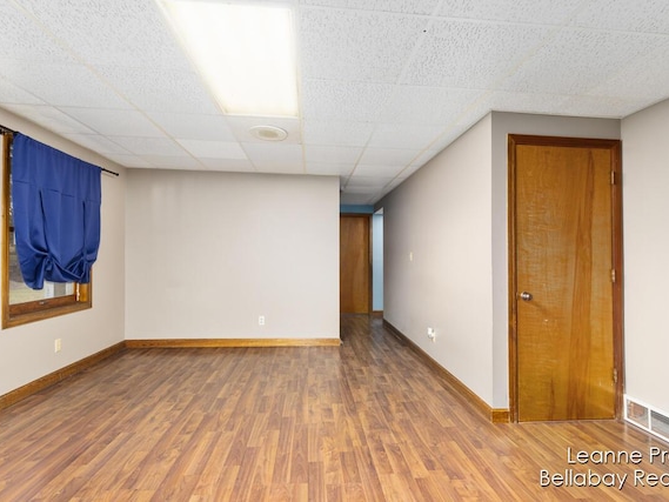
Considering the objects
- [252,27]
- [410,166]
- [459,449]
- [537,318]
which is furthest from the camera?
[410,166]

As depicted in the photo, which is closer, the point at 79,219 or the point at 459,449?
the point at 459,449

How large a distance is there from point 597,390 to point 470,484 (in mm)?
1453

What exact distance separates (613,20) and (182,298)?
4.58 m

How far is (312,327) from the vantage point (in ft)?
14.4

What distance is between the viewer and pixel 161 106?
2379 mm

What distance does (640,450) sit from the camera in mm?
2025

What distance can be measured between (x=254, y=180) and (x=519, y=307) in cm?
342

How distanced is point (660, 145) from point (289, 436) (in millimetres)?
3149

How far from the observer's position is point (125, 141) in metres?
3.16

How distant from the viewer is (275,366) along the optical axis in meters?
3.55

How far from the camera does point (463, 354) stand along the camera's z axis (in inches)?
111

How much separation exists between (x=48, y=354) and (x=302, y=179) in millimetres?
3226

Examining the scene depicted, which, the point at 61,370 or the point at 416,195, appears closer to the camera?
the point at 61,370

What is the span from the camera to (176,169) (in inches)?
167

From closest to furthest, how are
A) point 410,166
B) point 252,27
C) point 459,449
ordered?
point 252,27, point 459,449, point 410,166

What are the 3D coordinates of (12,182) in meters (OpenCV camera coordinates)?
(-2.51, -0.53, 2.55)

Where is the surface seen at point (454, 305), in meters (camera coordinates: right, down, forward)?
(1.11, 0.50, 3.01)

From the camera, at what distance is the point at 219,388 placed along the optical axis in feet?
9.65

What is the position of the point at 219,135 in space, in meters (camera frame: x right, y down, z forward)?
(-1.04, -1.04, 2.96)

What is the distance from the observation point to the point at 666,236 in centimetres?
215

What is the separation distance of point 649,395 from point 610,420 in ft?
1.08

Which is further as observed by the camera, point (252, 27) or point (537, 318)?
point (537, 318)
